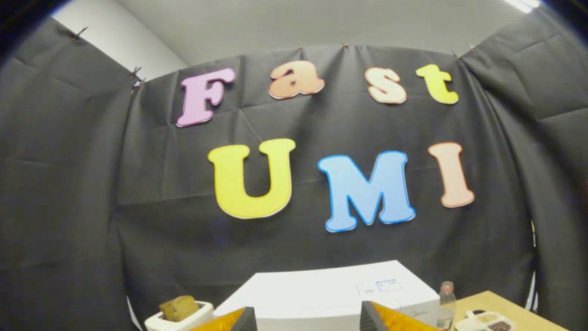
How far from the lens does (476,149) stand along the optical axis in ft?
2.951

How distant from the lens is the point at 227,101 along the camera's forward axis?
1.068 m

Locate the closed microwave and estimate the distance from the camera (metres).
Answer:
[319, 323], 0.314 metres

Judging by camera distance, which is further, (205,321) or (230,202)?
(230,202)

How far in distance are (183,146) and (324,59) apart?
881 millimetres

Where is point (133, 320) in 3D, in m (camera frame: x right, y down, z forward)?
(-0.769, 0.753, 0.635)

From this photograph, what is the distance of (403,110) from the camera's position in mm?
1008

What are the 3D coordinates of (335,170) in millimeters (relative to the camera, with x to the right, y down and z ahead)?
(167, 19, 921)

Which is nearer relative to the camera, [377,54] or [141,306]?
[141,306]

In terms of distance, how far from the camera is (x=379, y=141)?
3.153ft

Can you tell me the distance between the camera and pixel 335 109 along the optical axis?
1.020m

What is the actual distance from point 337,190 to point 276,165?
267 millimetres

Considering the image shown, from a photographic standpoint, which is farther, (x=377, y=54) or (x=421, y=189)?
(x=377, y=54)

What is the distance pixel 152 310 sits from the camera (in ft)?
2.266

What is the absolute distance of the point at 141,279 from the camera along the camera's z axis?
0.731 m

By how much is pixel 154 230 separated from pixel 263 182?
51.9 cm

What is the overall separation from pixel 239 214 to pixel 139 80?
3.872 feet

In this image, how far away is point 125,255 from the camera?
75.3 centimetres
